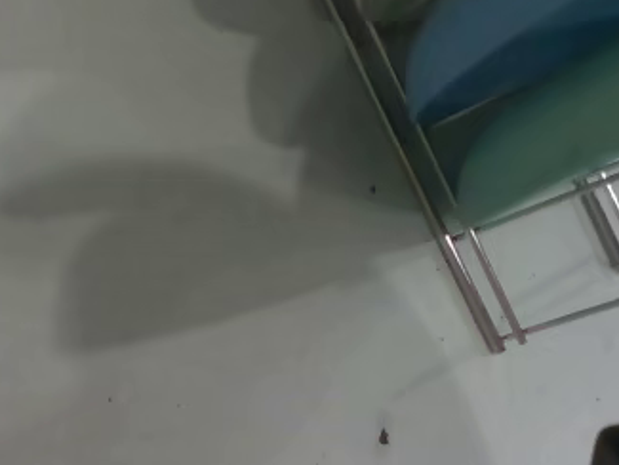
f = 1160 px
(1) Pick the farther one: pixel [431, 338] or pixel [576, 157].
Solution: pixel [431, 338]
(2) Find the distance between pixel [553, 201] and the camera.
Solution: about 37.6 centimetres
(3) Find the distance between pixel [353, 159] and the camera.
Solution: about 36.7 centimetres
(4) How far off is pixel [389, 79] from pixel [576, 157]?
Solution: about 10.3 centimetres
